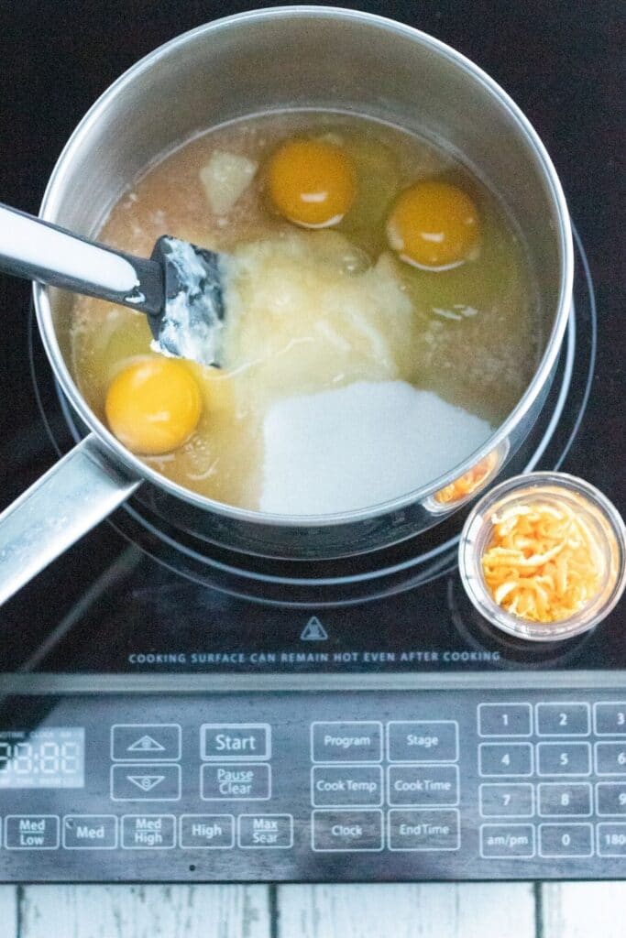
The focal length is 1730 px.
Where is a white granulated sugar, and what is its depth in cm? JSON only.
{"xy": [360, 446], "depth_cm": 69.2}
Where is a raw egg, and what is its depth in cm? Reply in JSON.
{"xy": [153, 405], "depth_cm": 68.1}
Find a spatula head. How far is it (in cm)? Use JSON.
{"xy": [190, 302], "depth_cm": 68.1}
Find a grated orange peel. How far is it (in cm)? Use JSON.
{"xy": [543, 561], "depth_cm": 70.9}
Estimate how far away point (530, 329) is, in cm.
70.4
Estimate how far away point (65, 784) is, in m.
0.699
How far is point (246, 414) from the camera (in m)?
0.701
